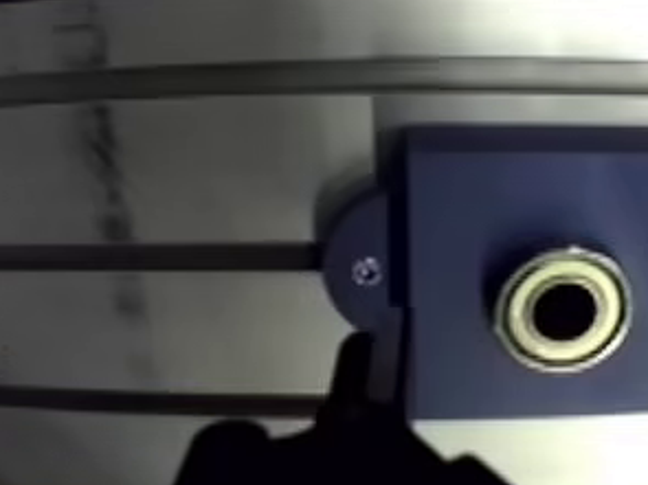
- the metal bearing at pixel (563, 303) width (real): 34 millimeters
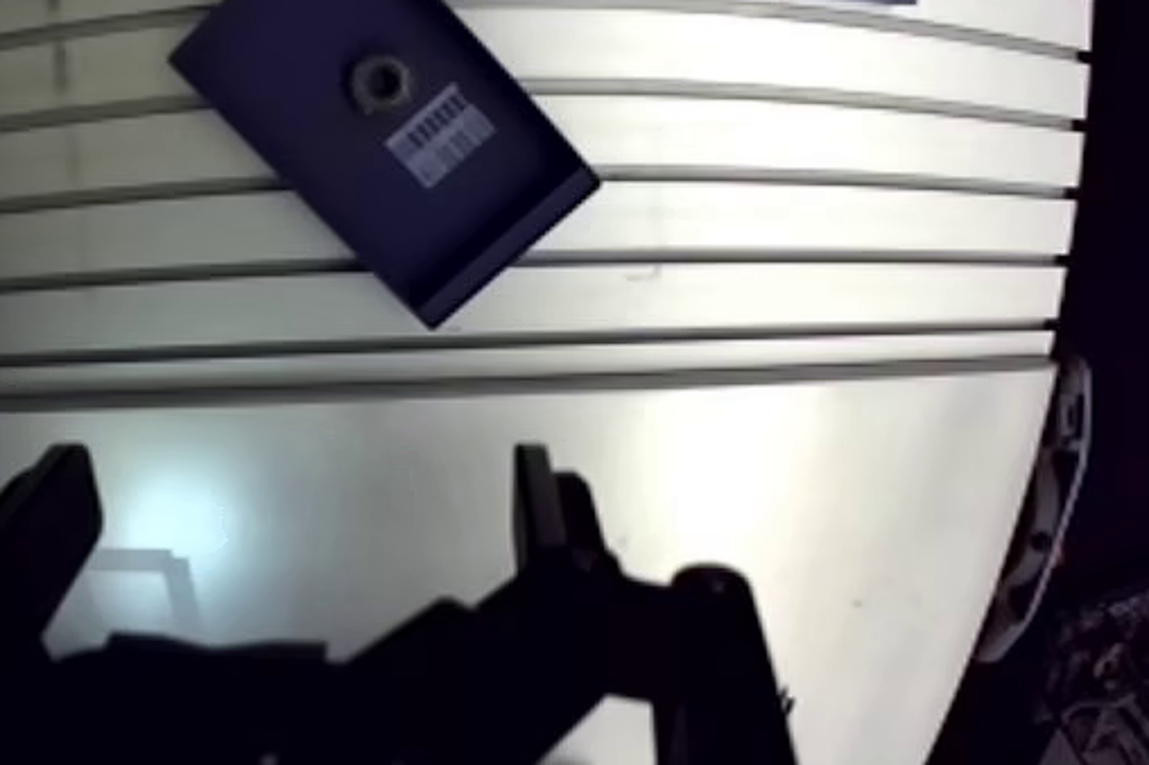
- the white barcode label at pixel (444, 130) width (real): 49 millimeters
